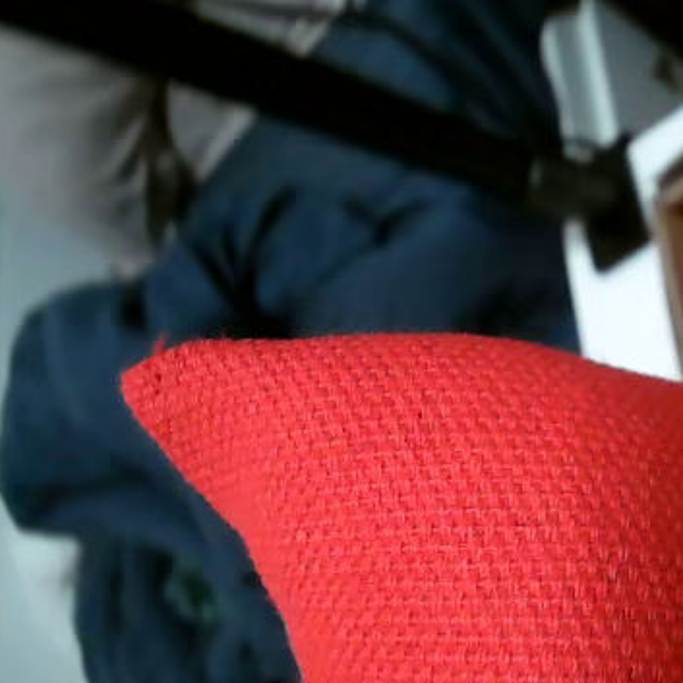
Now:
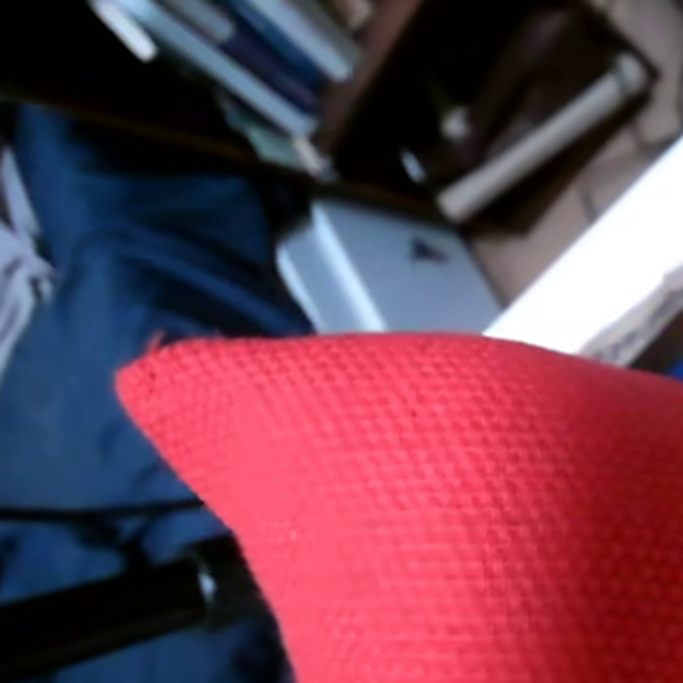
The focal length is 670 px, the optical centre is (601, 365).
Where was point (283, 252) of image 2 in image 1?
[548, 32]
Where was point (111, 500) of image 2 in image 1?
[380, 173]
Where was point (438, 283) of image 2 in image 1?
[665, 106]
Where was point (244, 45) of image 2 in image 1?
out of view
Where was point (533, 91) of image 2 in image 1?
out of view
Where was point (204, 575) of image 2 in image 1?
[534, 157]
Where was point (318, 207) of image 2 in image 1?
out of view
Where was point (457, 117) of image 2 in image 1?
out of view
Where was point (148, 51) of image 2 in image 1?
out of view
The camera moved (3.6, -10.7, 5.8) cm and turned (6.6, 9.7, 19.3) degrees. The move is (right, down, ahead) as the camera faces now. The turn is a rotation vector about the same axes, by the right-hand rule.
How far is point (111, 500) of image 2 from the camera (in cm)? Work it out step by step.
In image 1: (380, 173)
Lens distortion: small
Corrected for the turn = (380, 173) rotated by (-6.6, -9.7, -19.3) degrees = (211, 349)
Disparity in y = 349 − 500 = -151 px
Pixels from centre = 349 − 365 = -16 px
Depth = (focal length × move down − pixels from centre × move ahead) / disparity = (670 × (-10.7) − (-16) × 5.8) / (-151) = (-7169 − (-92.8)) / (-151) = -7076.2 / (-151) = 46.9 cm
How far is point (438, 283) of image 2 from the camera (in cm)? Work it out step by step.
In image 1: (665, 106)
Lens distortion: small
Corrected for the turn = (665, 106) rotated by (-6.6, -9.7, -19.3) degrees = (479, 201)
Disparity in y = 201 − 283 = -82 px
Pixels from centre = 201 − 365 = -164 px
Depth = (focal length × move down − pixels from centre × move ahead) / disparity = (670 × (-10.7) − (-164) × 5.8) / (-82) = (-7169 − (-951.2)) / (-82) = -6217.8 / (-82) = 75.8 cm
